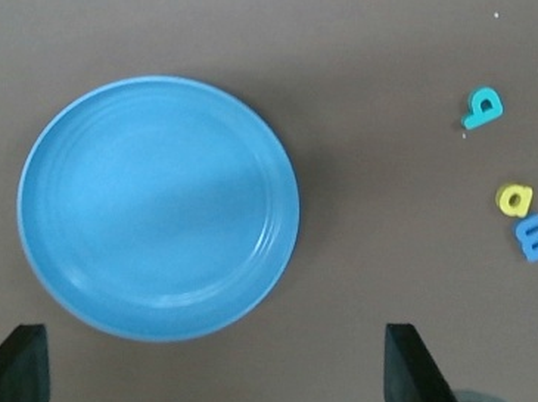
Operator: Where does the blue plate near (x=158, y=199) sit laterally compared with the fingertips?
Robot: Probably 6.0 centimeters to the left.
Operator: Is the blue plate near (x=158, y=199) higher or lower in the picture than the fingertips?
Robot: In the picture, the blue plate near (x=158, y=199) appears higher than the fingertips.
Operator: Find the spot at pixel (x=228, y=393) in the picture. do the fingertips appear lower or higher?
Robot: The fingertips are higher in the picture.
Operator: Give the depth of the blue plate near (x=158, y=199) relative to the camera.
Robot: Depth: 42.0 centimeters.
